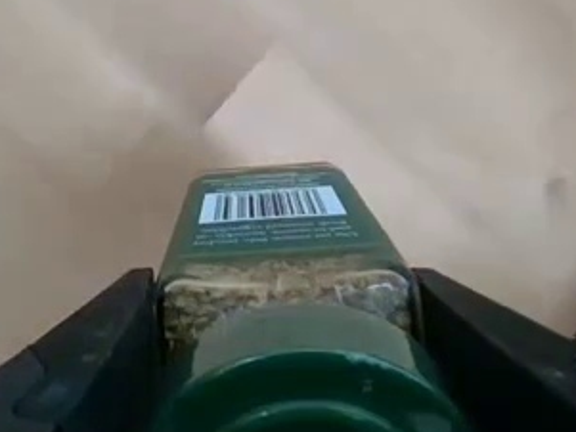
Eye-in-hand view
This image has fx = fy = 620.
The distance from the camera to the point at (368, 90) is 25 centimeters.
Seen from the camera, the point at (441, 130) lies at a depth of 26 centimeters.
From where the picture was taken, the point at (450, 348) is about 9 centimeters away.
A string stretched from the point at (441, 130) to the point at (180, 366) would measure 21 centimeters.
The point at (67, 25) appears at a camera distance of 22 centimeters.
From the camera's viewpoint, the closer of the point at (563, 56) and the point at (127, 299) is the point at (127, 299).
The distance from the camera to the point at (180, 366) is 8 centimeters.
